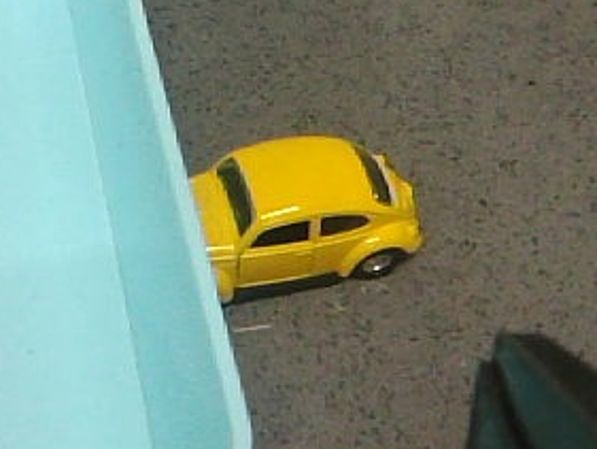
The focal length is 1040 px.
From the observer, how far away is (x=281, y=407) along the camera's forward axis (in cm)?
33.8

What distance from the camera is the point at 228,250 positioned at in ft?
1.106

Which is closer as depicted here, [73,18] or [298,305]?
[298,305]

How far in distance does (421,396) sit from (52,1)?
223 millimetres

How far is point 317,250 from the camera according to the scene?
1.141 feet

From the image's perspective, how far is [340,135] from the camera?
41.0cm

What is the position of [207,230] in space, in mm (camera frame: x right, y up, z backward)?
(-30, -2, -338)

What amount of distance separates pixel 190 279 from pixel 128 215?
0.095 meters

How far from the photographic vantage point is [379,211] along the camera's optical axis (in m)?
0.348

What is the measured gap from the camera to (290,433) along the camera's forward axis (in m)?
0.333

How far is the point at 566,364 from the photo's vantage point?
0.102 meters

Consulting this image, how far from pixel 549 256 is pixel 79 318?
0.170 meters

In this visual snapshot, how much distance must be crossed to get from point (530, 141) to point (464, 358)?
4.18 inches

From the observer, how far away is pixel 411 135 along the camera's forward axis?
0.414 metres

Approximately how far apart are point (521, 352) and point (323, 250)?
0.243m

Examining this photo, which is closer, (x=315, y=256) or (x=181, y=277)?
(x=181, y=277)

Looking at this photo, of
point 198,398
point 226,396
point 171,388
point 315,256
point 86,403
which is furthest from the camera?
point 315,256

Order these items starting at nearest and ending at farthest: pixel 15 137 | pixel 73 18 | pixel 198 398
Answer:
pixel 198 398
pixel 15 137
pixel 73 18

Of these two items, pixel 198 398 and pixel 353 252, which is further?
pixel 353 252

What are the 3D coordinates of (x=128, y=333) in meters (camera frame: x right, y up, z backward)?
(-0.056, -0.036, -0.344)

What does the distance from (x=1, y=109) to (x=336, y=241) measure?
143 millimetres

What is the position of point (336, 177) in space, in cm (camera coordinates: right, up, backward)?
(1.3, 1.6, -34.7)

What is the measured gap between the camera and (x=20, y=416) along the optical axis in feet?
1.056
